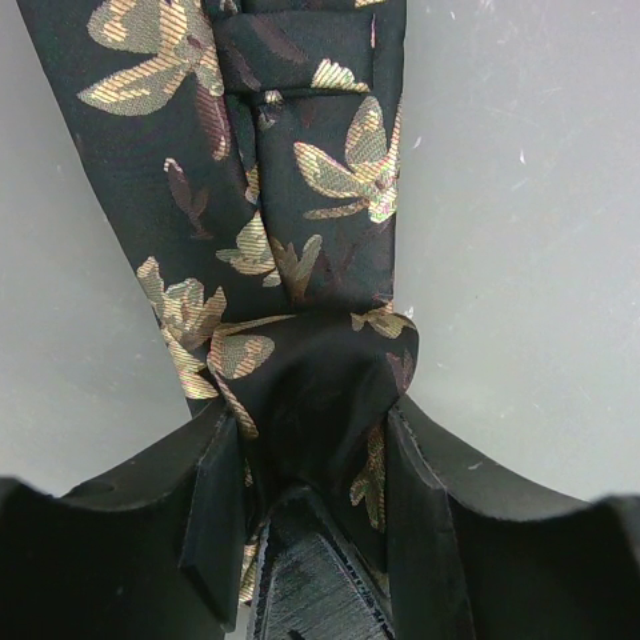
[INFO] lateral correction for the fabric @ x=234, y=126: Left
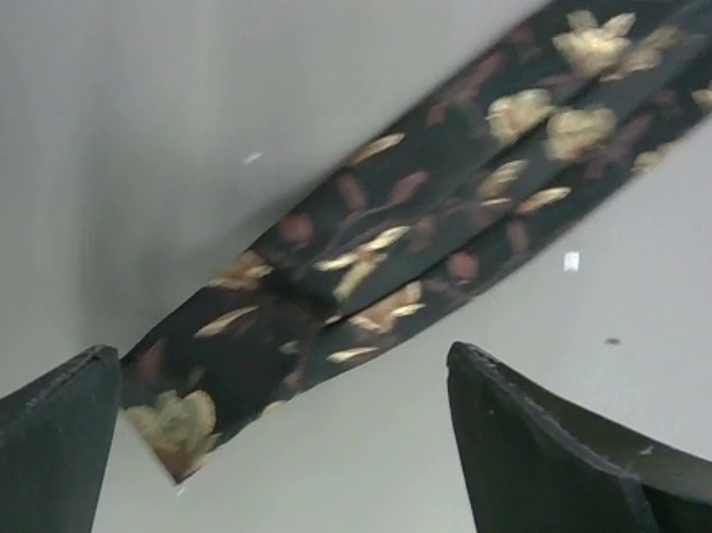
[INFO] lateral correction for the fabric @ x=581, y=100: Right
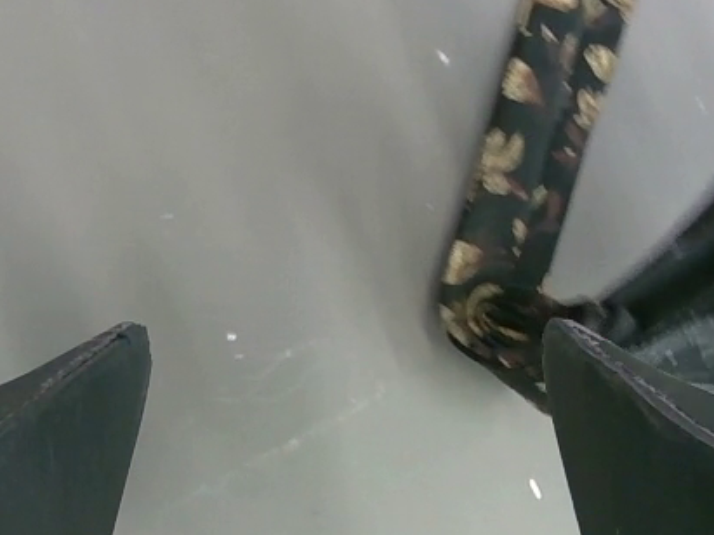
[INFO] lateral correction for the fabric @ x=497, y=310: Right
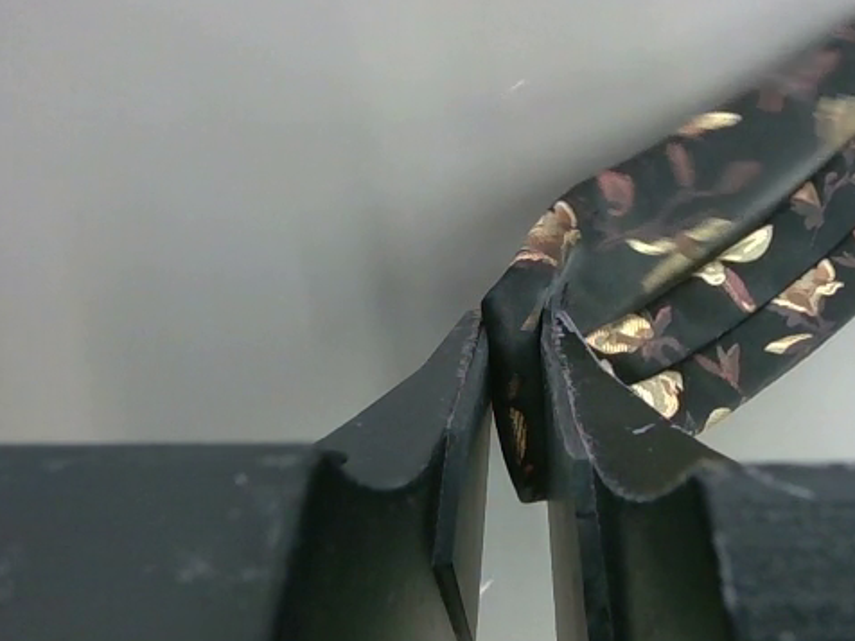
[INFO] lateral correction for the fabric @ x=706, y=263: Right
